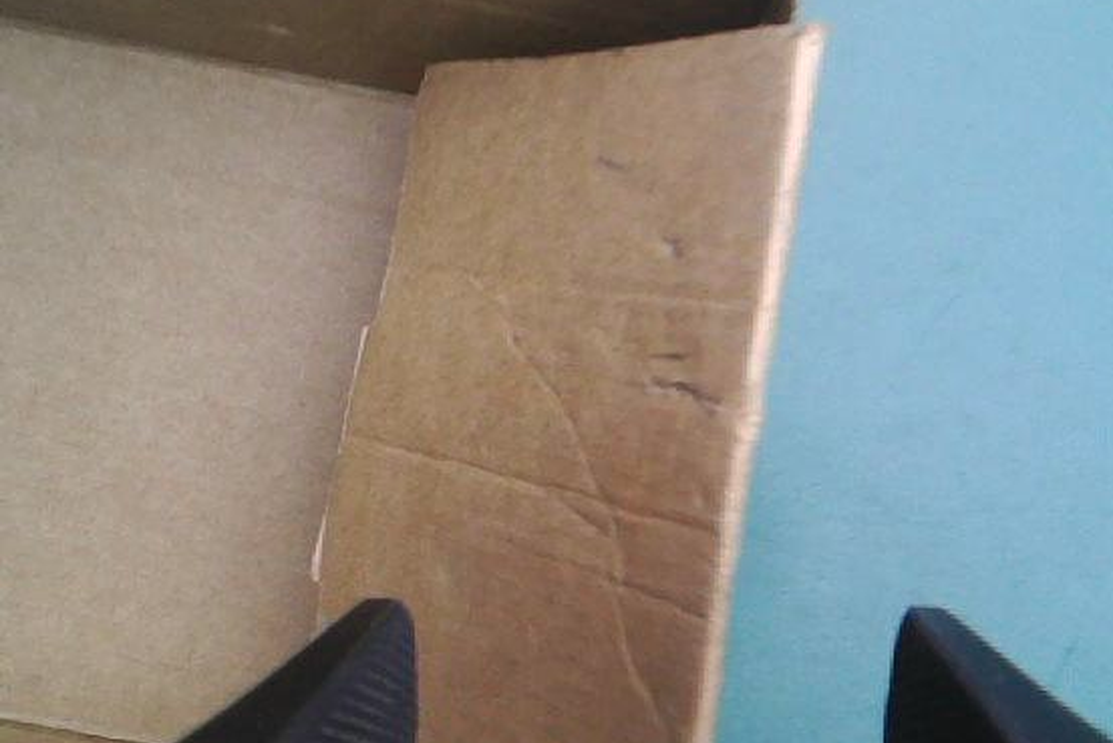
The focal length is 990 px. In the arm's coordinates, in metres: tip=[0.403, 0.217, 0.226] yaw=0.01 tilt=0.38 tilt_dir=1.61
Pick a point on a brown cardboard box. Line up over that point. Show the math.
Brown cardboard box: at (548, 429)
Where the gripper would land: (651, 620)
Gap right in the image ≈ -0.019 m
Gap up in the image ≈ 0.029 m
Image right, in the arm's axes = (cos(yaw), sin(yaw)) = (cos(0.01), sin(0.01)) = (1.000, 0.010)
Image up, in the arm's axes = (-sin(yaw), cos(yaw)) = (-0.010, 1.000)
Move = gap right × image right + gap up × image up = -0.019 × (1.000, 0.010) + 0.029 × (-0.010, 1.000) = (-0.019, 0.029) m
New position = tip + move = (0.403, 0.217) + (-0.019, 0.029) = (0.384, 0.246) m
Distance to move = √((-0.019)² + 0.029²) = 0.035 m
Lined up before the move (within 0.02 m)? 0.035 ≥ 0.02, so no
